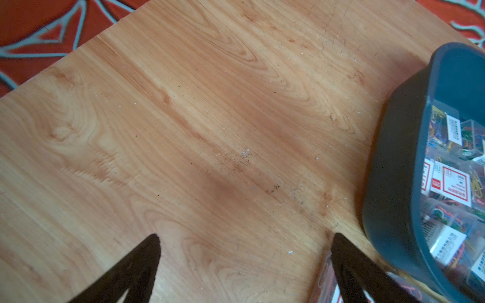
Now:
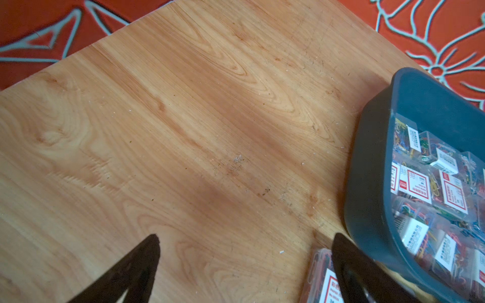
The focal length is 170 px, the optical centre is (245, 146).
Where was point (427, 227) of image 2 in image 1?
[464, 236]
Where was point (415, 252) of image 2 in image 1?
[447, 263]
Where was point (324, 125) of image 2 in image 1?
[344, 115]
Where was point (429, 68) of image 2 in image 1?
[480, 41]
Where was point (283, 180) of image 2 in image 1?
[294, 176]
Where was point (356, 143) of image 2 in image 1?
[380, 135]
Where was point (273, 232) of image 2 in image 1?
[282, 232]
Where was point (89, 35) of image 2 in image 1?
[96, 25]
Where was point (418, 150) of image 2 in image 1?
[458, 143]
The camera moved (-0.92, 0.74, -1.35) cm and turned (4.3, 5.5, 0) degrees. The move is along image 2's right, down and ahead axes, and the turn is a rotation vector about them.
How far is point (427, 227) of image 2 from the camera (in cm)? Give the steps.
In image 1: (464, 236)
Lens distortion: small
With the camera's turn undone = (464, 236) rotated by (-4.3, -5.5, 0) degrees = (433, 242)
Parallax in y = 242 - 227 = 15 px
Pixels from centre = 242 - 146 = 96 px
Depth = (focal length * move down - pixels from centre * move ahead) / parallax = (170 * 0.74 - 96 * (-1.35)) / 15 = (125.8 - (-129.6)) / 15 = 255.4 / 15 = 17.0 cm
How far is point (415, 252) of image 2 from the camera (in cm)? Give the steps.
In image 1: (447, 263)
Lens distortion: small, but non-square pixels can throw off triangulation
Estimated depth: about 17.7 cm
